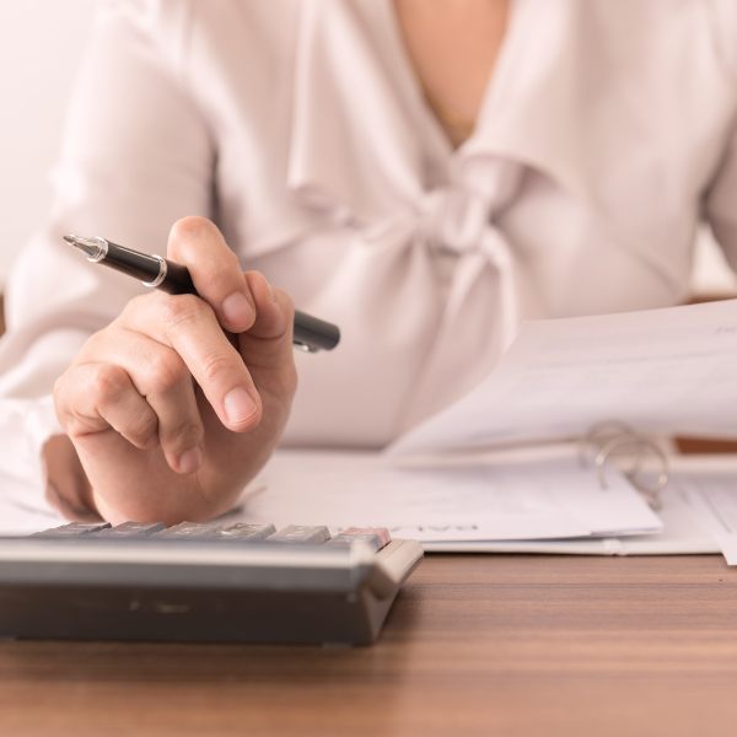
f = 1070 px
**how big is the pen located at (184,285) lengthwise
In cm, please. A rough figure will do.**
12 cm

